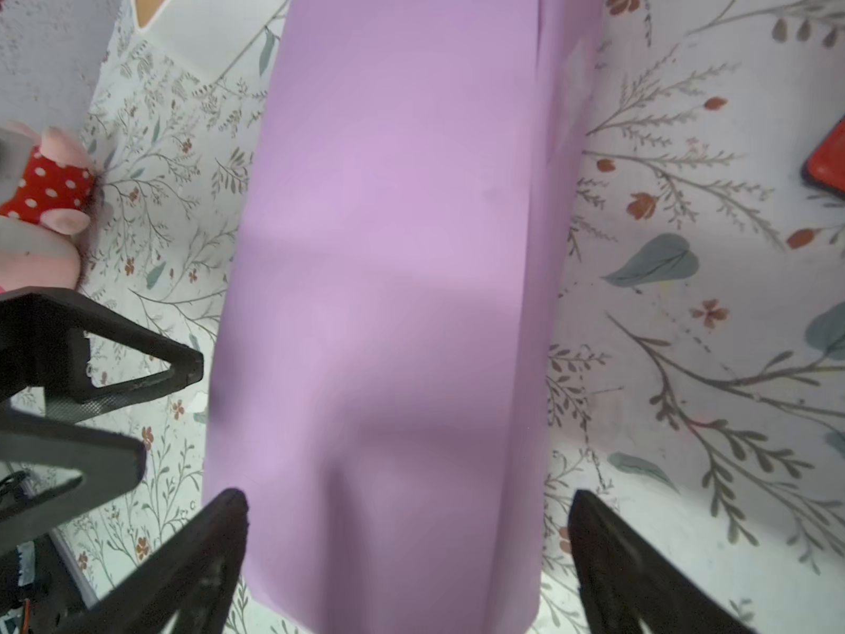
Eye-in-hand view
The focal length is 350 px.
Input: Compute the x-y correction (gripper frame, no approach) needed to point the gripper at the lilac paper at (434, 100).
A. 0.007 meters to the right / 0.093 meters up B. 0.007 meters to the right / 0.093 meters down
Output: A
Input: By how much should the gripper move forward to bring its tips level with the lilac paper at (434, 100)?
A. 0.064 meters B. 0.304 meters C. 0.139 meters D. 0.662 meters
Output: A
